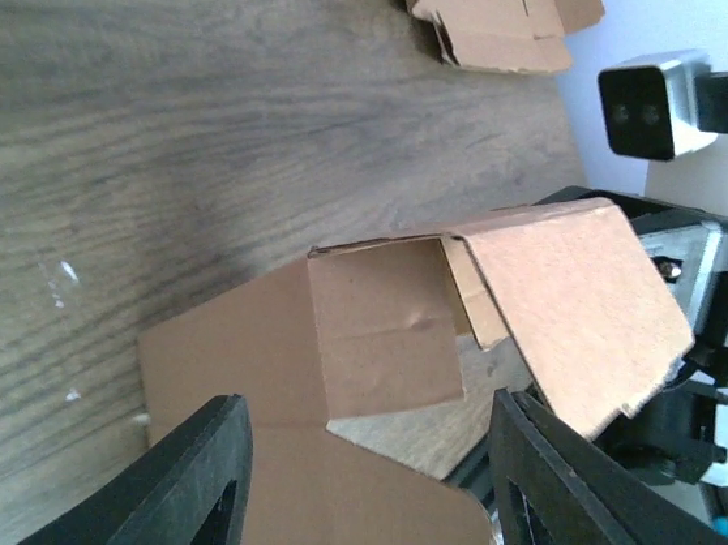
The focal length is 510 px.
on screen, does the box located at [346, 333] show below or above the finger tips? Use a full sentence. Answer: In the camera image, the box located at [346, 333] is above the finger tips.
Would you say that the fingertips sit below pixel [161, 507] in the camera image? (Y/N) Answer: N.
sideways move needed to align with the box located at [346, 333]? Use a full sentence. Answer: The TCP must translate sideways to align with the box located at [346, 333], by 0.7 cm to the left.
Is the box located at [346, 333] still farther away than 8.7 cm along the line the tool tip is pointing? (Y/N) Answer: N
